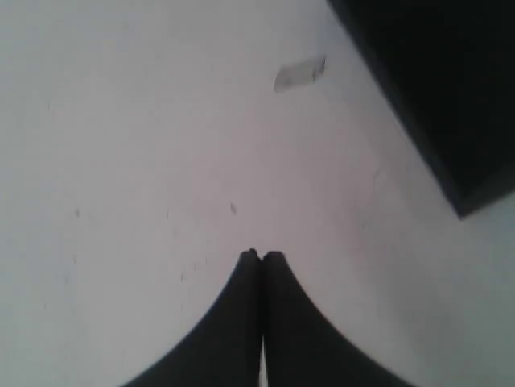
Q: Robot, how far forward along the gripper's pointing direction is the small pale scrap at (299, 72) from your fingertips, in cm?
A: 28.7 cm.
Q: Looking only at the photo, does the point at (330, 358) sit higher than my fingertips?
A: No.
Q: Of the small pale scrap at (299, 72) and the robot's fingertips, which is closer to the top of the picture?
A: The small pale scrap at (299, 72).
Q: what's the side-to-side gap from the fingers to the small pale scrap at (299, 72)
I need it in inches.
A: Right: 1.6 in.
